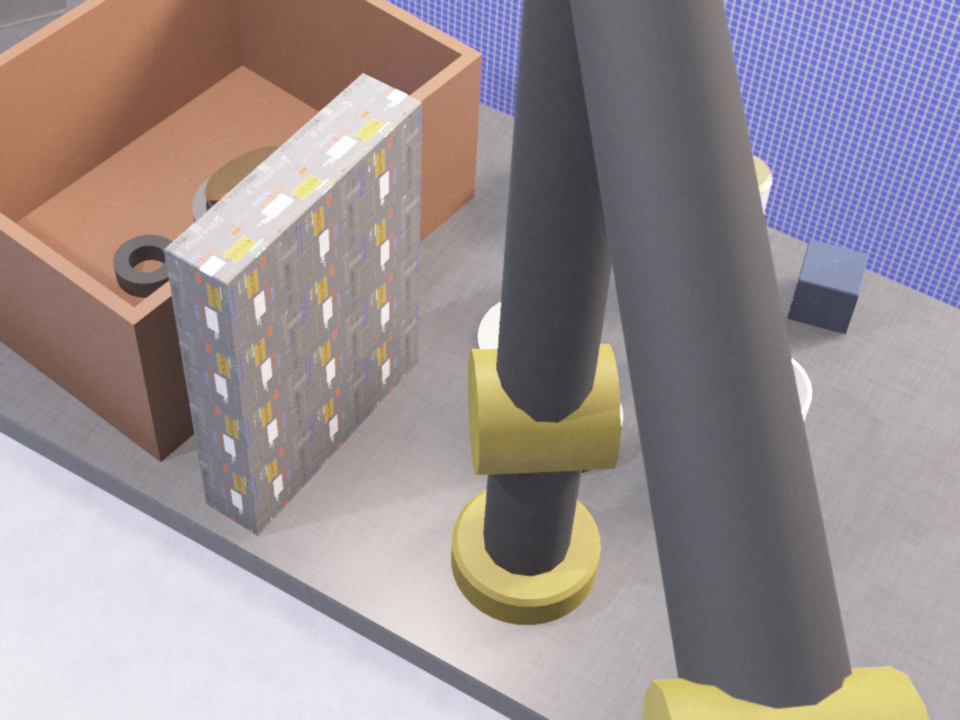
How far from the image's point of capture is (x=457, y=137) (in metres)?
1.384

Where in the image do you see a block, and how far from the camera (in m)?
(828,286), 1.347 m

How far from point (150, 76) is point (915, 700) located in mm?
1077

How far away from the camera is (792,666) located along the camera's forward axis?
577 mm

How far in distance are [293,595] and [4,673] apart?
1.071 metres

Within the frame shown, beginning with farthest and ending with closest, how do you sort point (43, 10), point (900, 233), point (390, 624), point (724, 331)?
point (900, 233)
point (43, 10)
point (390, 624)
point (724, 331)

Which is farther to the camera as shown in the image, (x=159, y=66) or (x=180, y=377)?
(x=159, y=66)

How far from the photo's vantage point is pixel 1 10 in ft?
5.132

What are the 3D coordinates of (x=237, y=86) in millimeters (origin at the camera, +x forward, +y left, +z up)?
(1551, 238, 269)

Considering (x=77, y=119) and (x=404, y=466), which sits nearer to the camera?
(x=404, y=466)

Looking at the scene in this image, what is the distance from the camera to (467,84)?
1348 millimetres

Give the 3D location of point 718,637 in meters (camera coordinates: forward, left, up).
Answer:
(0.586, -0.088, -0.103)

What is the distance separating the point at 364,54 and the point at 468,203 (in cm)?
16.6

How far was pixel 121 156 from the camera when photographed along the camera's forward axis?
148.3 centimetres

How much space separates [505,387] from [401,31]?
0.472 metres

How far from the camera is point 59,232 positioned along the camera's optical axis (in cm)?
141.8

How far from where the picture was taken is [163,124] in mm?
1513

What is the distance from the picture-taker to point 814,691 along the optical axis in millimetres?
576
